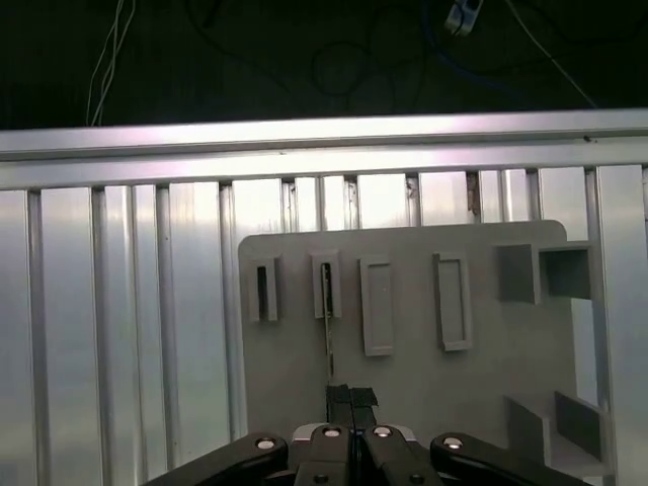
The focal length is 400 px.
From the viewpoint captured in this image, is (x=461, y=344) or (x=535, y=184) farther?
(x=535, y=184)

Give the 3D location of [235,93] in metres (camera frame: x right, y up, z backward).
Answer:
(-0.238, 0.425, -1.094)

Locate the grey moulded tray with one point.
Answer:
[405,395]

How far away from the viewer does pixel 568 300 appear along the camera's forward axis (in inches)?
9.99

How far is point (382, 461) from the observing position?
100 millimetres

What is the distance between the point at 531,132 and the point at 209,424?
0.917ft

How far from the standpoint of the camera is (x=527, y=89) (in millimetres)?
1133

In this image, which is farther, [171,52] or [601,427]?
[171,52]

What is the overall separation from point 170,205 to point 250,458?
0.625 ft

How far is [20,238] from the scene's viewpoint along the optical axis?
0.25m

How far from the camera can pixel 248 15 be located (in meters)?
1.10

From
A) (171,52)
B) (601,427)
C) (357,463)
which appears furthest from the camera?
(171,52)

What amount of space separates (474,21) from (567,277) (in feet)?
3.71

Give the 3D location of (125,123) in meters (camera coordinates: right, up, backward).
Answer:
(-0.535, 0.342, -1.079)

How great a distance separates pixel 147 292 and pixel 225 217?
6.8 cm

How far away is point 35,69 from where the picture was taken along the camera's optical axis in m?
1.08

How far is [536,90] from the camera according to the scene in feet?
3.72

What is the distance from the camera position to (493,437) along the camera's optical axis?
0.811 feet
